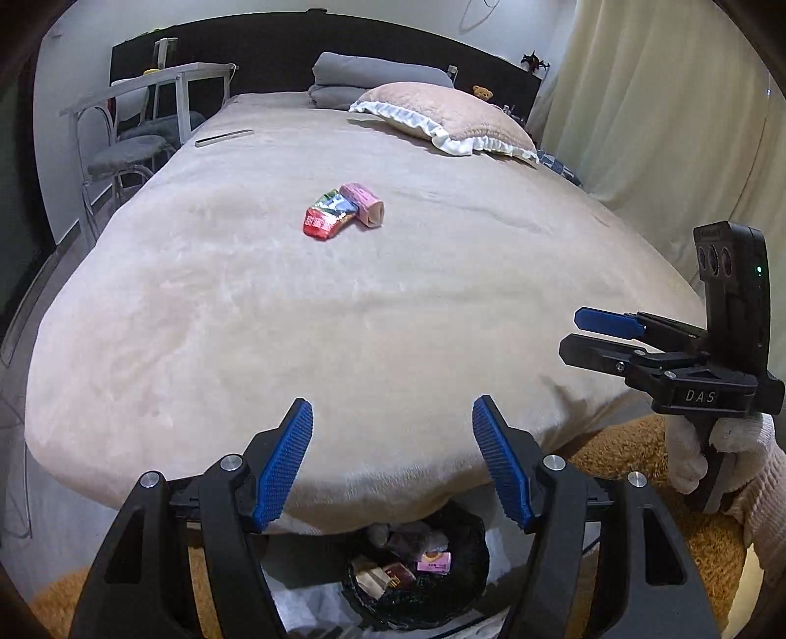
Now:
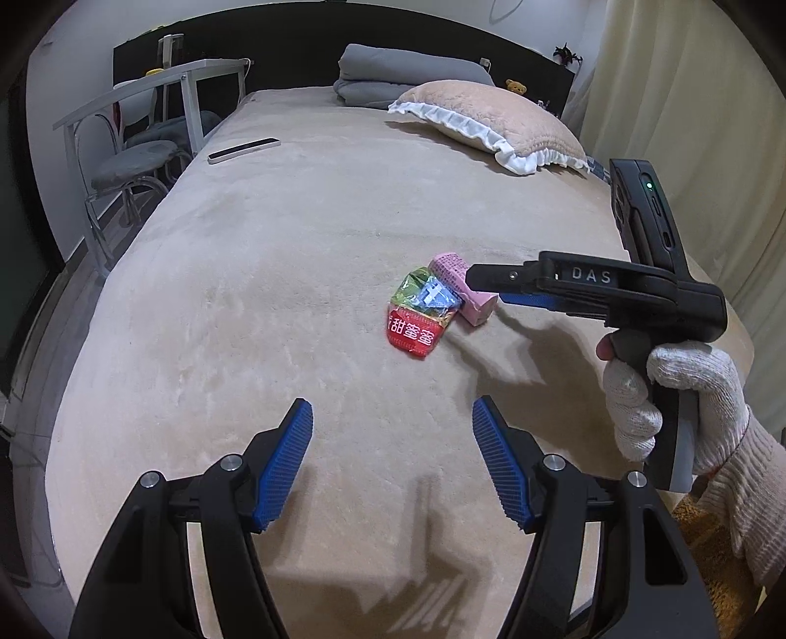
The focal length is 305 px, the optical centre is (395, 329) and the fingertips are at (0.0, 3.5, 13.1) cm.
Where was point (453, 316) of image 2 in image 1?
[352, 219]
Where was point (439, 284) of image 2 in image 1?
[343, 199]
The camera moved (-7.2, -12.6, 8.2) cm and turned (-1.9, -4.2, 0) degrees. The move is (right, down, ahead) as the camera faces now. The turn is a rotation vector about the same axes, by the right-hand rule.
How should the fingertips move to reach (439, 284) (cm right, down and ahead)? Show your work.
In image 1: (343, 199)
Lens distortion: too large to triangulate
Estimated depth ≈ 24.6 cm
Right of the camera = (x − centre x) × depth / focal length = (439 − 395) × 24.6 / 305 = 3.5 cm
Down from the camera = (y − centre y) × depth / focal length = (284 − 329) × 24.6 / 305 = -3.6 cm
Offset = (right, down, depth) − fingertips = (3.5, -3.6, 24.6) − (0.0, 3.5, 13.1) = (3.5, -7.1, 11.5) cm
Between the fingers? no
